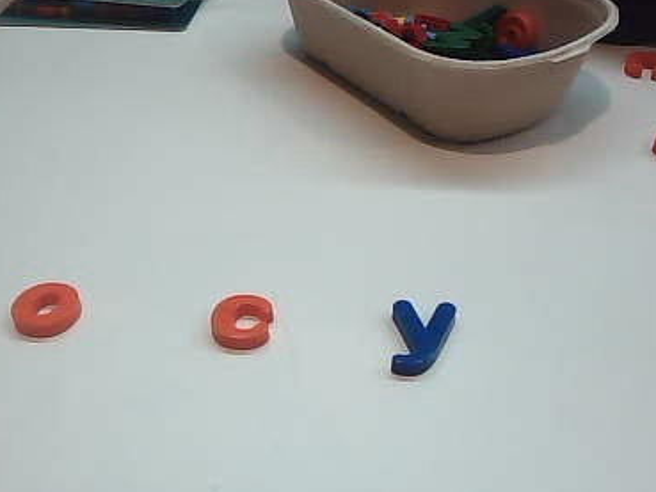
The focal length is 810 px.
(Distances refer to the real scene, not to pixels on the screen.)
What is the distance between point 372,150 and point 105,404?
0.186 metres

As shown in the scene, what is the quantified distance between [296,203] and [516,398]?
0.439 feet

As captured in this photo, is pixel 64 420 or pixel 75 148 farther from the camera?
pixel 75 148

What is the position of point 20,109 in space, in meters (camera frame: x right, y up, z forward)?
(-0.164, 0.073, 0.425)

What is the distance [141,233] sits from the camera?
0.337 meters

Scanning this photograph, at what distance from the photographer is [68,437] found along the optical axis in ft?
0.826

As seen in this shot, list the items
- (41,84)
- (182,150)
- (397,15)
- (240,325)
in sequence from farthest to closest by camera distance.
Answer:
(397,15), (41,84), (182,150), (240,325)

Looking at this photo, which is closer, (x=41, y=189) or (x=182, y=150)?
(x=41, y=189)

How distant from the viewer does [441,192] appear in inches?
14.22

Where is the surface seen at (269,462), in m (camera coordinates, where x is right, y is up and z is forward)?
(-0.018, -0.066, 0.245)

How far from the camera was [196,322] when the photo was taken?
29.4 cm

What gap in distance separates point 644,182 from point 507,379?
0.143 meters

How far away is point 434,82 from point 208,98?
0.425 ft

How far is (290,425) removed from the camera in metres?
0.256

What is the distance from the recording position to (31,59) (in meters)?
0.474

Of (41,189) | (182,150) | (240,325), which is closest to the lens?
(240,325)

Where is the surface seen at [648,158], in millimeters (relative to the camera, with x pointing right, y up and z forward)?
(146, 40, 382)

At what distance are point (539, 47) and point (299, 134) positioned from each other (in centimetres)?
13.7

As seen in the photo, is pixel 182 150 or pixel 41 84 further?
pixel 41 84

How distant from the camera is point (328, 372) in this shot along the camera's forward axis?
0.275 metres

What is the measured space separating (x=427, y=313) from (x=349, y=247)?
4.8 cm

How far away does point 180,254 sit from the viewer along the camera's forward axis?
1.067ft

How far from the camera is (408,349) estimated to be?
284 millimetres
